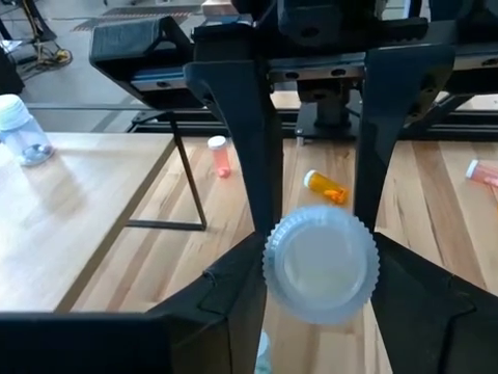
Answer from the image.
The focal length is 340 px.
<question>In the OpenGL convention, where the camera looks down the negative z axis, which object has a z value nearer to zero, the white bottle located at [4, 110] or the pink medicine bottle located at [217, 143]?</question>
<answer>the white bottle</answer>
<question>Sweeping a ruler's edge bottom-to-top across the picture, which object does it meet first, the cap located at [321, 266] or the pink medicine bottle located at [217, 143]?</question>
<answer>the cap</answer>
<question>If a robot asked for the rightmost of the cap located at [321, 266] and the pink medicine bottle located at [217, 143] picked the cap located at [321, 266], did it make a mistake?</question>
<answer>no</answer>
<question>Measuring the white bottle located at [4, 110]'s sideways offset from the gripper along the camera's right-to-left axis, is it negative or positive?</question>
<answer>positive</answer>
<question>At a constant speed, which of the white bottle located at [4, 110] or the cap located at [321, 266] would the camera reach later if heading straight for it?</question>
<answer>the white bottle</answer>
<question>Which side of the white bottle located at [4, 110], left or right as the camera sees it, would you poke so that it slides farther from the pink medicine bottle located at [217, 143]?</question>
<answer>right</answer>
